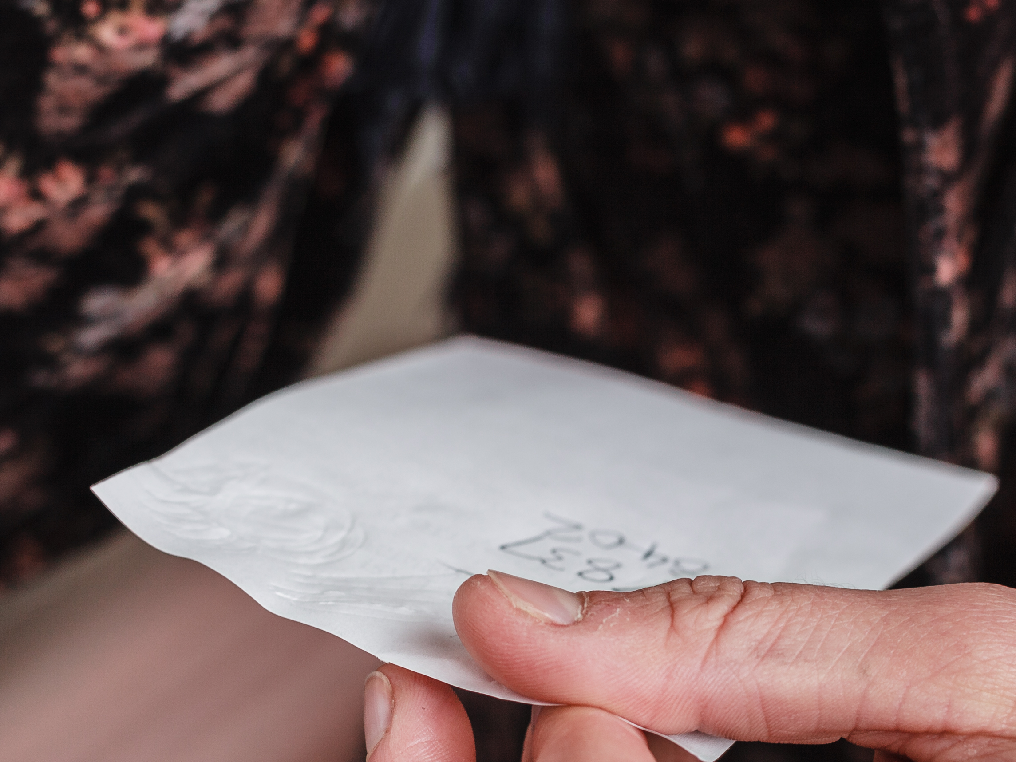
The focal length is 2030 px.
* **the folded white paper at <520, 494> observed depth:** 12 in
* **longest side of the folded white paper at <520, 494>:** 5 in
